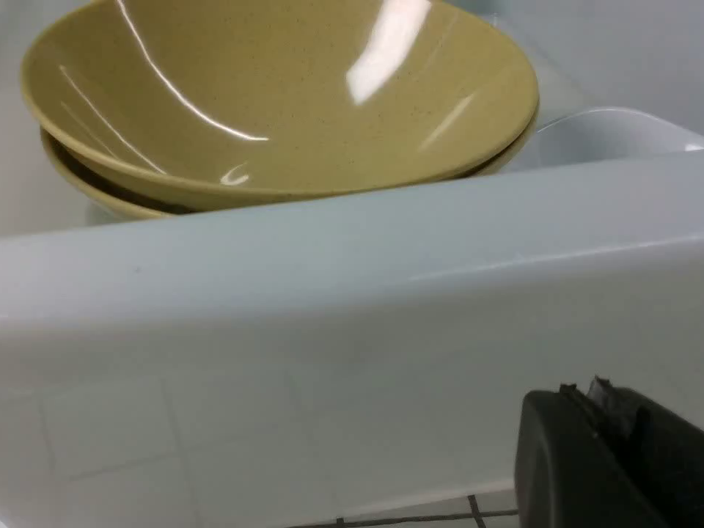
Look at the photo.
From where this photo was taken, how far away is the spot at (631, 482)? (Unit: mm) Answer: Roughly 91 millimetres.
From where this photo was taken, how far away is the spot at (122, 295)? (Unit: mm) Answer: Roughly 122 millimetres.
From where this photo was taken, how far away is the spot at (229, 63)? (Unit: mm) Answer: Roughly 375 millimetres.
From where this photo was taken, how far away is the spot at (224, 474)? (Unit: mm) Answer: Roughly 187 millimetres.
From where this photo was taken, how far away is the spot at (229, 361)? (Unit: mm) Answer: Roughly 132 millimetres.
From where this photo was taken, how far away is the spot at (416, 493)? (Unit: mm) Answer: Roughly 221 millimetres.
